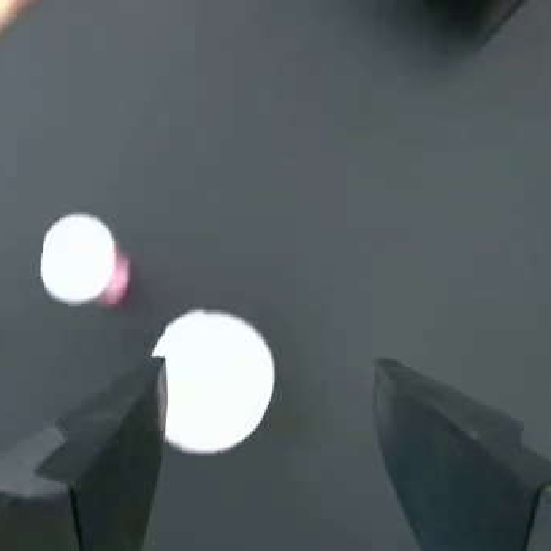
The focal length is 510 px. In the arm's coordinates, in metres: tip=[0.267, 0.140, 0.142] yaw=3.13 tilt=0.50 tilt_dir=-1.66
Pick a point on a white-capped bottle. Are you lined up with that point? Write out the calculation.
White-capped bottle: at (216, 380)
Going straight down, the gripper lands at: (244, 373)
Offset right in the image ~ -0.011 m
Offset up in the image ~ -0.003 m
Image right, in the arm's axes = (cos(yaw), sin(yaw)) = (cos(3.13), sin(3.13)) = (-1.000, 0.012)
Image up, in the arm's axes = (-sin(yaw), cos(yaw)) = (-0.012, -1.000)
Move = offset right * image right + offset up * image up = -0.011 * (-1.000, 0.012) + (-0.003) * (-0.012, -1.000) = (0.011, 0.003) m
Target = tip + move = (0.267, 0.140) + (0.011, 0.003) = (0.278, 0.143) m
Length of the move = sqrt(0.011**2 + 0.003**2) = 0.011 m
Lined up (within 0.02 m)? 0.011 < 0.02, so yes
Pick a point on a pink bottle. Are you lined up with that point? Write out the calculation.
Pink bottle: at (81, 262)
Going straight down, the gripper lands at: (244, 373)
Offset right in the image ~ -0.060 m
Offset up in the image ~ 0.041 m
Image right, in the arm's axes = (cos(yaw), sin(yaw)) = (cos(3.13), sin(3.13)) = (-1.000, 0.012)
Image up, in the arm's axes = (-sin(yaw), cos(yaw)) = (-0.012, -1.000)
Move = offset right * image right + offset up * image up = -0.060 * (-1.000, 0.012) + 0.041 * (-0.012, -1.000) = (0.060, -0.042) m
Target = tip + move = (0.267, 0.140) + (0.060, -0.042) = (0.327, 0.098) m
Length of the move = sqrt(0.060**2 + (-0.042)**2) = 0.073 m
Lined up (within 0.02 m)? 0.073 >= 0.02, so no
